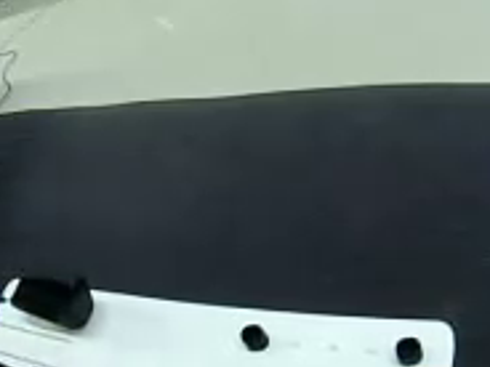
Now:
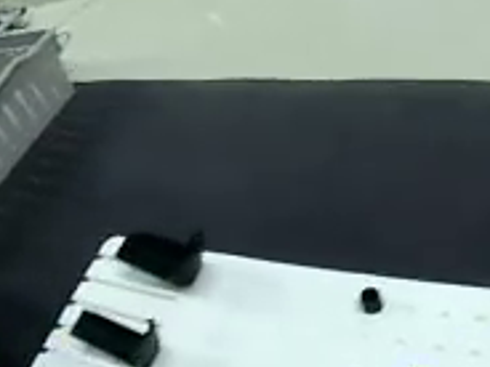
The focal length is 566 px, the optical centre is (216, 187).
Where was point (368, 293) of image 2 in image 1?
[251, 330]
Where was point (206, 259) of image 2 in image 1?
[97, 298]
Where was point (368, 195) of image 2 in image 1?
[259, 221]
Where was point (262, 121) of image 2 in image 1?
[159, 146]
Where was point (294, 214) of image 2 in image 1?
[184, 246]
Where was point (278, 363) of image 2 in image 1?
out of view
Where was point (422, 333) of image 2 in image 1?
out of view
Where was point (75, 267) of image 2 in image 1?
out of view
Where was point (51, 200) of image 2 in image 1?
out of view
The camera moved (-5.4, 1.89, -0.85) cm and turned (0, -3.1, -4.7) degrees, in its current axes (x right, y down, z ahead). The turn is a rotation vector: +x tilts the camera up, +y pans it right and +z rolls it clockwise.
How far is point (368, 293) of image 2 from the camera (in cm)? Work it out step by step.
Same point in image 1: (251, 330)
Lens distortion: too large to triangulate
Estimated depth ≈ 28.9 cm
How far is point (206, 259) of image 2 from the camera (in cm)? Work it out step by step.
Same point in image 1: (97, 298)
Lens distortion: small
Without the rotation = (97, 298) rotated by (0, 3.1, 4.7) degrees = (120, 288)
Shift in x = 120 - 206 = -86 px
Pixels from centre = 120 - 216 = -96 px
Depth = (focal length × move right - pixels from centre × move ahead) / shift = (566 × (-5.4) - (-96) × (-0.85)) / (-86) = (-3056.4 - 81.6) / (-86) = -3138 / (-86) = 36.5 cm
